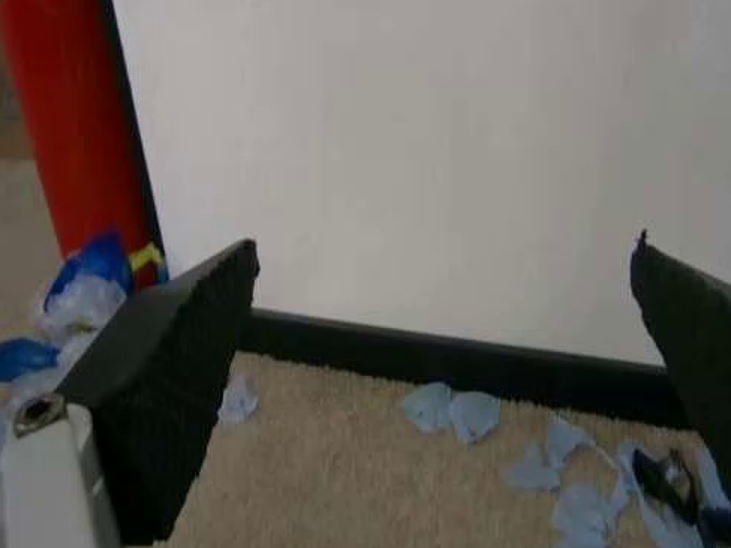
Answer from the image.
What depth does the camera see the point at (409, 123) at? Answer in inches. The camera is separated from the point at (409, 123) by 18.3 inches.
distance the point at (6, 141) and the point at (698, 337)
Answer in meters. The direct distance between the point at (6, 141) and the point at (698, 337) works out to 1.950 meters.
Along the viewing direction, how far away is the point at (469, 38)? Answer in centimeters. The z-distance from the camera to the point at (469, 38) is 42.1 centimeters.
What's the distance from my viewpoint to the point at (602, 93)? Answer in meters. The z-distance from the camera to the point at (602, 93) is 0.395 meters.
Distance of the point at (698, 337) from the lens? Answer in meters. In this image, the depth of the point at (698, 337) is roughly 0.097 meters.
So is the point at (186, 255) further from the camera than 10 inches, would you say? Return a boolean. true
